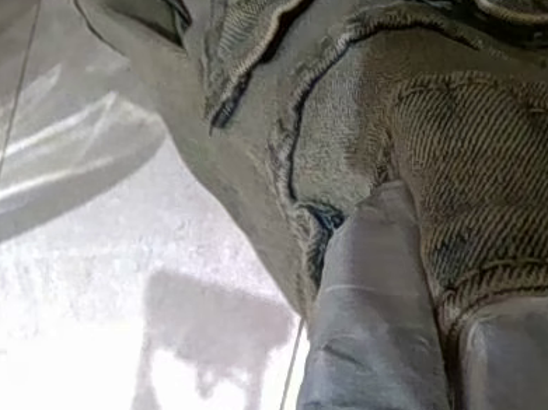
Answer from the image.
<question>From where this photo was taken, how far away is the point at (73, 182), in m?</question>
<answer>0.901m</answer>
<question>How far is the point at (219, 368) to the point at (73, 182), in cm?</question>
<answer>23.2cm</answer>
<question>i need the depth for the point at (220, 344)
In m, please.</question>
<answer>0.846m</answer>
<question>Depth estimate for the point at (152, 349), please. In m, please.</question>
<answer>0.863m</answer>
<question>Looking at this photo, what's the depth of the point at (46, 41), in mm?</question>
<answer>922mm</answer>
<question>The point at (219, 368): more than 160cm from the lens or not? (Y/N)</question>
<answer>N</answer>
